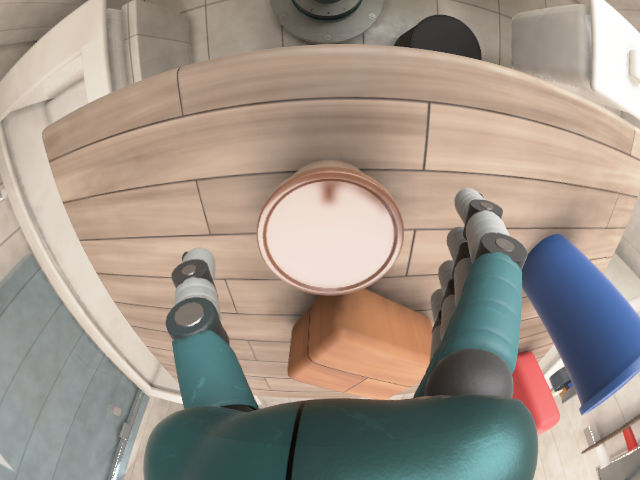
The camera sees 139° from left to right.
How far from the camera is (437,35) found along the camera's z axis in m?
0.644

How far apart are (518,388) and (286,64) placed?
598 mm

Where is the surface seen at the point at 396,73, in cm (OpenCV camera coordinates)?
(5.8, -12.7, 16.7)

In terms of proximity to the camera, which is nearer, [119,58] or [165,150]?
[165,150]

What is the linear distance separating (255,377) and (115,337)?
1875mm

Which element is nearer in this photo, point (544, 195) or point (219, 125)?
point (219, 125)

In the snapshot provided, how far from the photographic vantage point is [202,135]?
196 mm

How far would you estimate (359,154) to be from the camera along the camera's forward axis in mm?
205

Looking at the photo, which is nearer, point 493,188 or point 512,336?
point 512,336

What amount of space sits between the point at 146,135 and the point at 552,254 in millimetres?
447

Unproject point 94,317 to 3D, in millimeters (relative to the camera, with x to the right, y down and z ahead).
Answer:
(-1586, 545, 1313)

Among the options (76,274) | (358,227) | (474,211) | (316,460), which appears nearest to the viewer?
(316,460)

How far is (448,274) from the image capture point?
135mm

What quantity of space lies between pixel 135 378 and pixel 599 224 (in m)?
2.716

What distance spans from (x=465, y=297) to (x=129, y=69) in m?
1.064

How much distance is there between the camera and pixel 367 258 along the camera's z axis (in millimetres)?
191

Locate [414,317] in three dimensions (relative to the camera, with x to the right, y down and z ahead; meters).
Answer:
(0.111, 0.091, 0.288)

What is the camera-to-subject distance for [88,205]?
0.232 metres

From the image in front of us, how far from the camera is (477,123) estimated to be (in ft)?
0.599

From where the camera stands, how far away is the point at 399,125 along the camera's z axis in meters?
0.190

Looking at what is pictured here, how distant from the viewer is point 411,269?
10.68 inches

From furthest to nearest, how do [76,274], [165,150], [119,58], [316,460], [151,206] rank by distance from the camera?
[76,274]
[119,58]
[151,206]
[165,150]
[316,460]

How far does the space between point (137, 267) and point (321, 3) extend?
1055 millimetres
